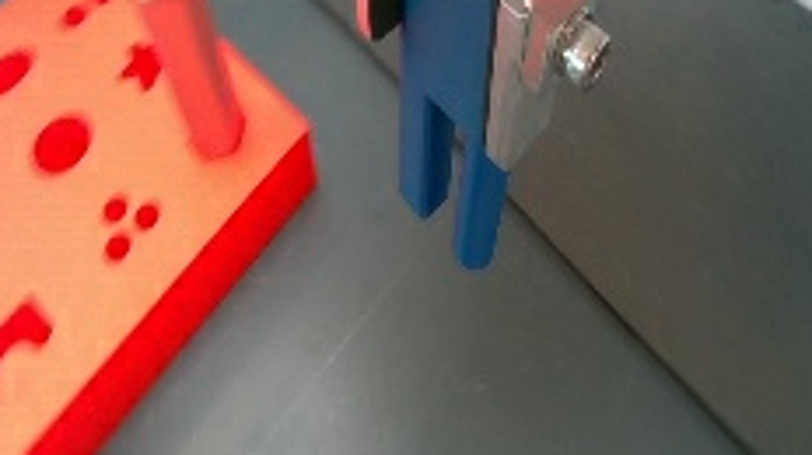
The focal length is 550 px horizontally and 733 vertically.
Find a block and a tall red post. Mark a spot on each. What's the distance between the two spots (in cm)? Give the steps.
Block: pixel (442, 71), depth ≈ 14.6 cm
Tall red post: pixel (194, 43), depth ≈ 28.3 cm
Gap in the image plane ≈ 12.8 cm
Depth gap = 28.3 − 14.6 = 13.7 cm
Distance = √(gap in the image plane² + depth gap²) = √(12.8² + 13.7²) = 18.7 cm
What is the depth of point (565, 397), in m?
0.333
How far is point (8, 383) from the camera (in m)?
0.278
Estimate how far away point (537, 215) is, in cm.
37.4
